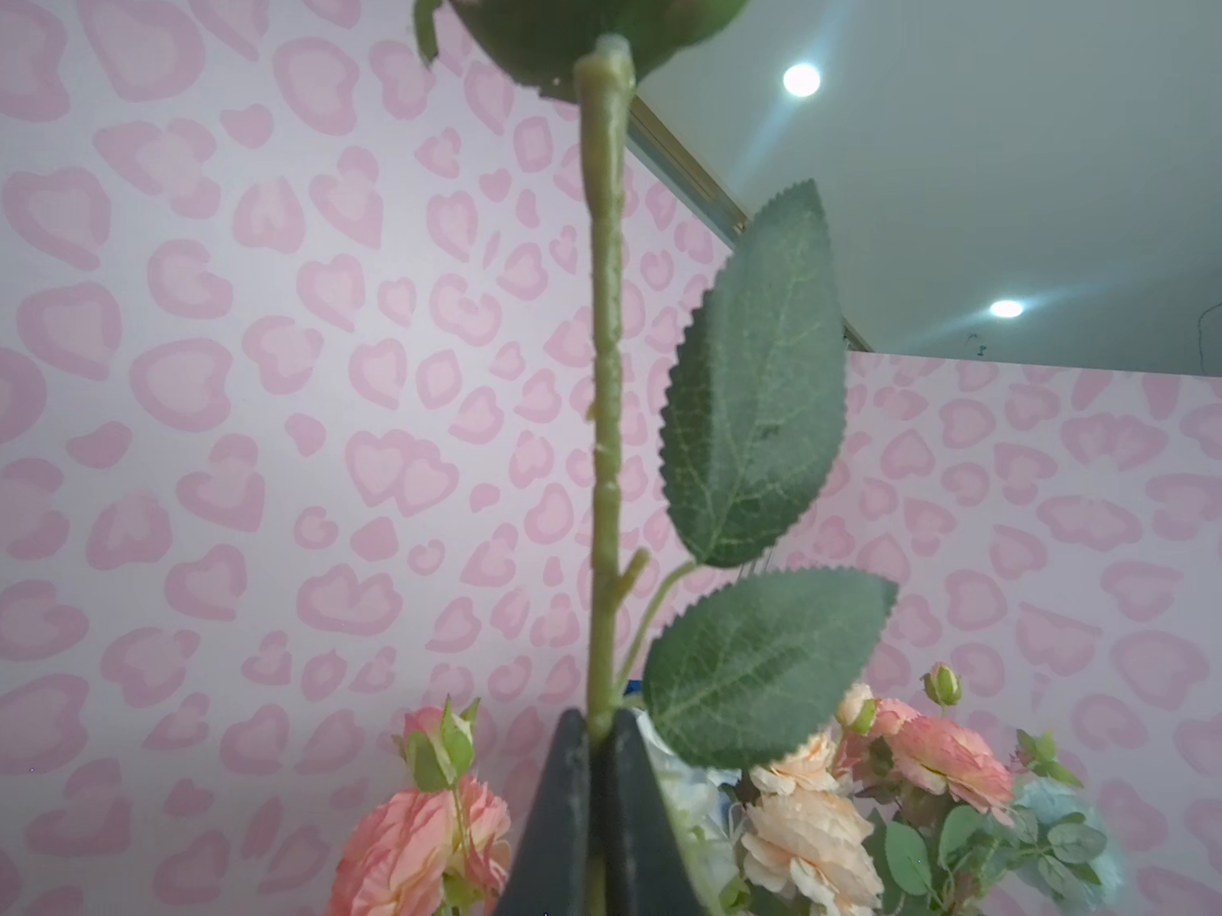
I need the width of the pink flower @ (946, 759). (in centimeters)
4.3 cm.
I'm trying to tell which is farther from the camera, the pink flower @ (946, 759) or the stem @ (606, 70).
The pink flower.
